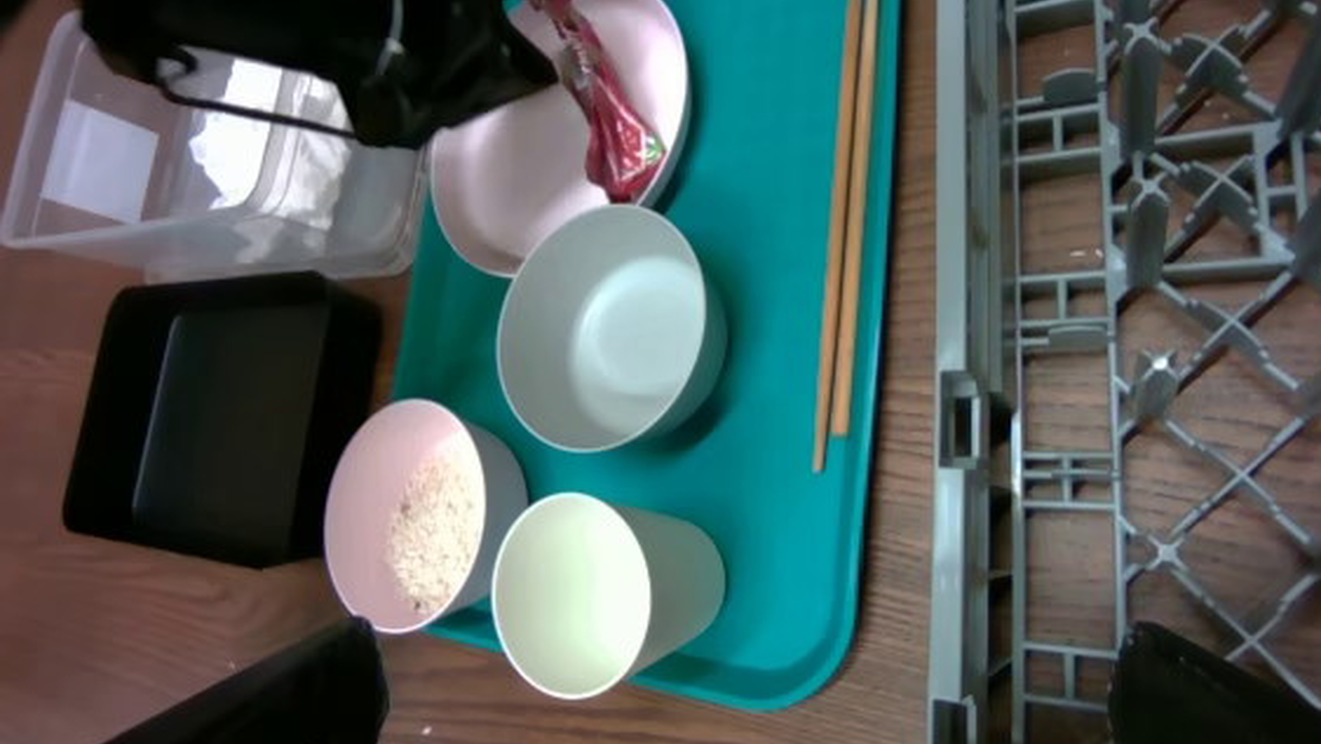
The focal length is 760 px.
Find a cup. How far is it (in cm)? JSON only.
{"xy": [606, 594], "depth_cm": 30.9}
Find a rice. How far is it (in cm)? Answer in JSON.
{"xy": [435, 517], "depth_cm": 43.4}
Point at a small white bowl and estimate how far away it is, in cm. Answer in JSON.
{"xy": [613, 315], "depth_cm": 41.0}
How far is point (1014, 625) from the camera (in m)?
0.29
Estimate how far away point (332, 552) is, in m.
0.42
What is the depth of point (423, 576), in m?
0.42
